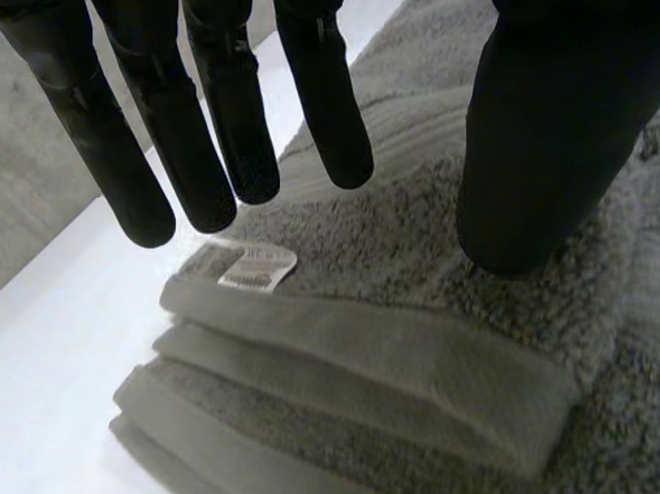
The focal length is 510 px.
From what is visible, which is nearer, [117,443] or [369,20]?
[117,443]

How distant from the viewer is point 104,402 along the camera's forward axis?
24.8 cm

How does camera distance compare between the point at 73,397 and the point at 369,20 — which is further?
the point at 369,20

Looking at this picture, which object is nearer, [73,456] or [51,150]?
[73,456]

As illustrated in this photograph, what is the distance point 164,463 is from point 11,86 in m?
0.557

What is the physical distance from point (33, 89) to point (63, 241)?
18.9cm

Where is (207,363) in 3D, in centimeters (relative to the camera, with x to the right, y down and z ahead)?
(-5.6, 5.3, 22.8)

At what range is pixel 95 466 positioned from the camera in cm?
21.4

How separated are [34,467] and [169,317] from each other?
0.319 feet

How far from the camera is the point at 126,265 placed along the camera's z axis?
14.72 inches

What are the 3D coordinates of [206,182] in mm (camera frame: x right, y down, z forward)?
(-34, -18, 139)

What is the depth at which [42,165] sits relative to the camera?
60.0 centimetres

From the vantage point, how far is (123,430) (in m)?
0.223

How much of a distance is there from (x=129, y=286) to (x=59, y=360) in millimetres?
64

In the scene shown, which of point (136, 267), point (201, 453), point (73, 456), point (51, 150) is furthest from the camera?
point (51, 150)

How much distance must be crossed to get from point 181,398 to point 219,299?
57 mm

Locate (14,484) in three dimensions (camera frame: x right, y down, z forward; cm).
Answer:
(-15.4, 11.6, 23.6)

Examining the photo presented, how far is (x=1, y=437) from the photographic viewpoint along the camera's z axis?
0.279 metres

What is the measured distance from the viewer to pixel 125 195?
0.126 metres

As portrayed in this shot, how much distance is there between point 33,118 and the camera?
1.939ft

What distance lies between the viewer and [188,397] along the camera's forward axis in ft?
0.711

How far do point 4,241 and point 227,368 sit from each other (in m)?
0.494

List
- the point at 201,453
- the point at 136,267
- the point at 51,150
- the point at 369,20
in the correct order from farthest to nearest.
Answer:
the point at 51,150, the point at 369,20, the point at 136,267, the point at 201,453
